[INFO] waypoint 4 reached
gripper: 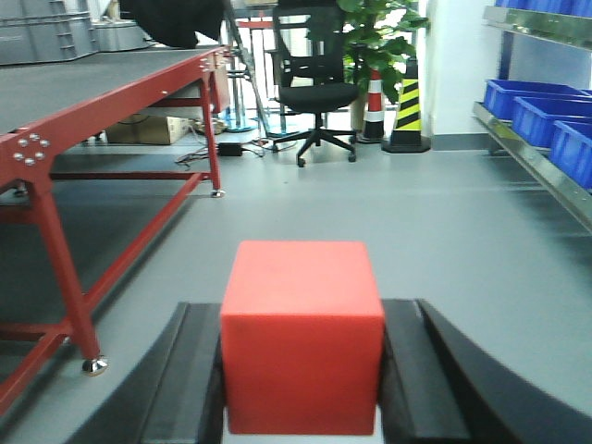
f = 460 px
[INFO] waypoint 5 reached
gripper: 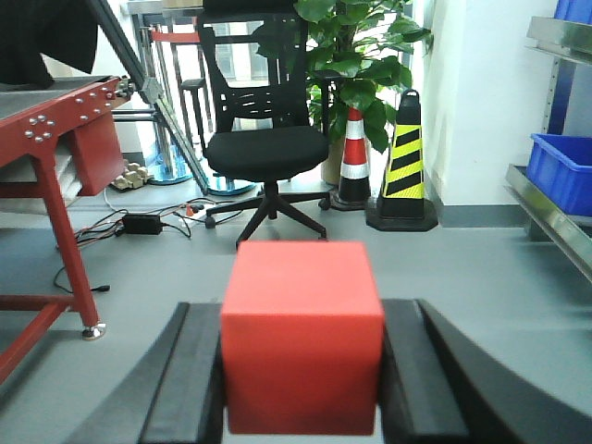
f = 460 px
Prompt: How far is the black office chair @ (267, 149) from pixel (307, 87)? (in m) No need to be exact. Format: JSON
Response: {"answer_m": 0.5}

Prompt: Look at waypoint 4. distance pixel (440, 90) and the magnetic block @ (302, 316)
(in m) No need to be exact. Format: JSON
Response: {"answer_m": 3.2}

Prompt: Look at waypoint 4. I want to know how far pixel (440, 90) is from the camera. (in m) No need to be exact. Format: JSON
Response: {"answer_m": 3.0}

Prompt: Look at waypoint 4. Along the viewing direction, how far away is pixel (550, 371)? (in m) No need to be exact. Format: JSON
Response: {"answer_m": 1.3}

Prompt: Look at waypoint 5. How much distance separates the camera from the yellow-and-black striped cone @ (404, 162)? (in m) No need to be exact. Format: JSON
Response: {"answer_m": 2.1}

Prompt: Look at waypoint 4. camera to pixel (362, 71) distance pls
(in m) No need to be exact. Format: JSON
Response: {"answer_m": 3.4}

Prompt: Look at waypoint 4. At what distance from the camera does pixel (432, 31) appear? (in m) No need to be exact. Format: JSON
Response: {"answer_m": 3.2}

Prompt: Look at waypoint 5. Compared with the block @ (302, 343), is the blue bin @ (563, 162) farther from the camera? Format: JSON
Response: {"answer": true}

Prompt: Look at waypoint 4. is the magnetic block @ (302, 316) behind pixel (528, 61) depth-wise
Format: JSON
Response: {"answer": false}

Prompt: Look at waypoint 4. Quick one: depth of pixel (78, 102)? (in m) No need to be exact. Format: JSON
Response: {"answer_m": 1.5}

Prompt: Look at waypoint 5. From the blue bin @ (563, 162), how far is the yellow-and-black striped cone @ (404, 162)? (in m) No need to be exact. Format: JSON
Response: {"answer_m": 0.7}

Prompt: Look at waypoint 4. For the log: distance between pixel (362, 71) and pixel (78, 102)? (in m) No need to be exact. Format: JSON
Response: {"answer_m": 2.4}

